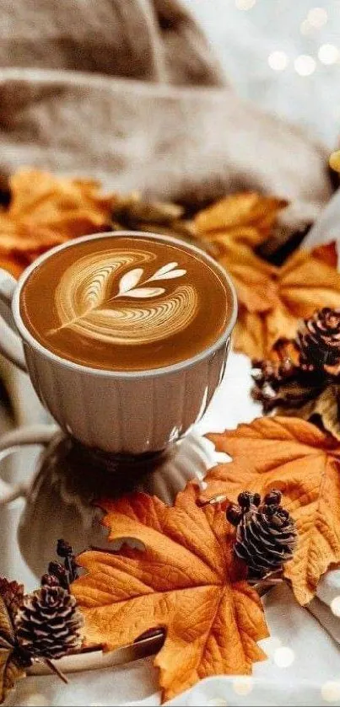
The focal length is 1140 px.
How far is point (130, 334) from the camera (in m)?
0.469
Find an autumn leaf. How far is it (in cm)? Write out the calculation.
Location: (173, 591)
Edge pixels: (102, 505), (242, 673)
Size in pixels = sqrt((242 - 102)**2 + (673 - 505)**2) = 219 px
Actual size ~ 8.8 cm
Depth = focal length * actual size / size in pixels = 1140 * 8.8 / 219 = 45.8 cm
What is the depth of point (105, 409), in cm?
46.6
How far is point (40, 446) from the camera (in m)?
0.541
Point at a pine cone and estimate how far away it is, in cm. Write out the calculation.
Location: (262, 533)
Edge pixels: (254, 495), (271, 571)
Size in pixels = sqrt((271 - 254)**2 + (571 - 495)**2) = 78 px
Actual size ~ 3.2 cm
Depth = focal length * actual size / size in pixels = 1140 * 3.2 / 78 = 46.8 cm
